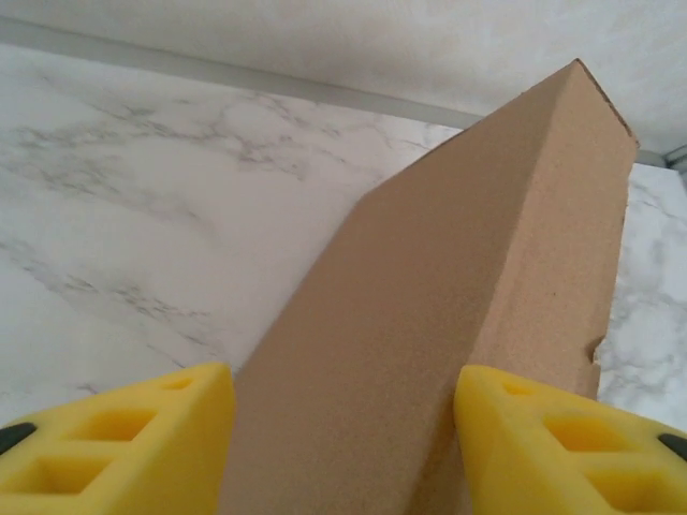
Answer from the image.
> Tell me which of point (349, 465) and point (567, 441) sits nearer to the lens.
Point (567, 441).
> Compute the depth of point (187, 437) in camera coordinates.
2.8 in.
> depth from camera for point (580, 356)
4.8 in.
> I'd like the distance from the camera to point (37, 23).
9.4 in.
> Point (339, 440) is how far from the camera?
4.5 in.
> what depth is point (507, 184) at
5.5 in.
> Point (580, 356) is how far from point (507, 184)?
2.3 in.
